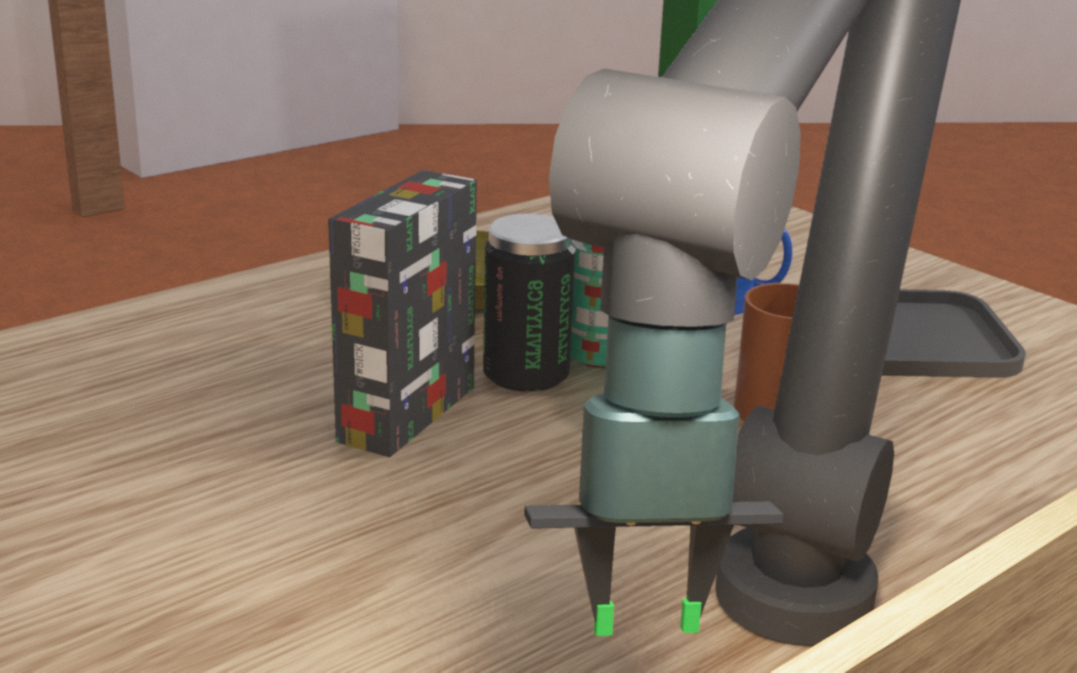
[request] Give the 3D distance separating the box at (402, 309) and the point at (514, 92). (Unit: millimeters) No need to be exact.
[reply] around 3406 mm
[request] distance from camera to the box at (402, 309) (millimeters)? No need to be exact.
[reply] around 1137 mm
[request] Please tell me the depth of the point at (1040, 583) as seen from the camera. (Unit: millimeters) No need to be exact.
[reply] around 714 mm
[request] What's the distance to the jar at (527, 303) from the camera position (millimeters)? No need to be exact.
[reply] around 1252 mm
[request] Has the point at (108, 250) got more than 7000 mm of space between it and the camera? Answer yes or no.
[reply] no
[request] depth of the point at (792, 9)
(Unit: millimeters) No need to be exact.
[reply] around 687 mm
[request] The point at (1036, 246) or the point at (874, 545): which one is farther away from the camera?
[reply] the point at (1036, 246)
